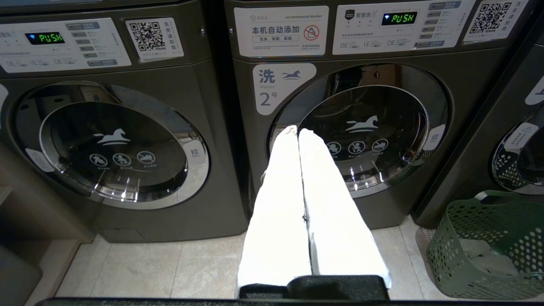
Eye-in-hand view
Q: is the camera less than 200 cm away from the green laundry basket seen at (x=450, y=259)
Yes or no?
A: yes
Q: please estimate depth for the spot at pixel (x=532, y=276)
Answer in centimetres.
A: 93.1
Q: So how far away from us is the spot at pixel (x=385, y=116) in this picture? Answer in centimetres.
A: 79.5
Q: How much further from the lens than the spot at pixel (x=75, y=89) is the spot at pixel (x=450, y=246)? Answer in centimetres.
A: 27.3
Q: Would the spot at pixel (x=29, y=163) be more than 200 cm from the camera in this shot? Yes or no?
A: no
